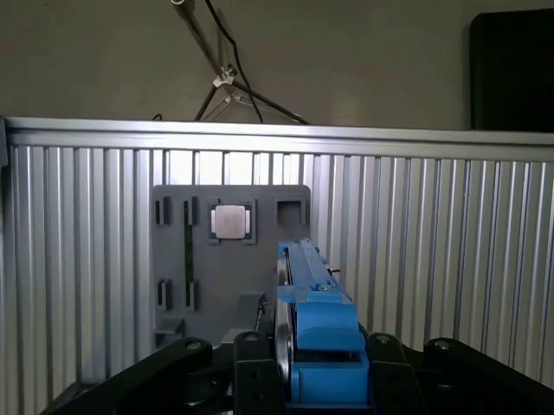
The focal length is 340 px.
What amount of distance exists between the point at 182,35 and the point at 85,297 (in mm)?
1121

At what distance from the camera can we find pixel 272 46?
1247 millimetres

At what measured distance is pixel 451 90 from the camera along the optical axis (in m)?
1.253

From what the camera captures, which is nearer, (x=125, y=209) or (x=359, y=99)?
(x=125, y=209)

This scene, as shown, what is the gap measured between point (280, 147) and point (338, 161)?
0.078 meters

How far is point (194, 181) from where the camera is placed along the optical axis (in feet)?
1.469

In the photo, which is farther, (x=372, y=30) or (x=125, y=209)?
(x=372, y=30)

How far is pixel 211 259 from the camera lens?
0.445m

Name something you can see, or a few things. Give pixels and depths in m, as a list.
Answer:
- disk [313,293]: 0.121 m

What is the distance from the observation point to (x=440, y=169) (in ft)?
1.492

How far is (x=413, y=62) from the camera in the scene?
4.117 ft

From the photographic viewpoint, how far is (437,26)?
1.254 metres

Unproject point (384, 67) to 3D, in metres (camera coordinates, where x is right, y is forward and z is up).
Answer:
(0.399, 1.255, 0.533)

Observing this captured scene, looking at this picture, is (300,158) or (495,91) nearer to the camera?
(300,158)

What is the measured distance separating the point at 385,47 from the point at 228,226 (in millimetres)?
1132

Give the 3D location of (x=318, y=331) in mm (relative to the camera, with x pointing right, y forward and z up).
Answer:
(13, 110, -38)

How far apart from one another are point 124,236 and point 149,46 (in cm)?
107.3

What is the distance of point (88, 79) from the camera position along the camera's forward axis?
1.266 metres
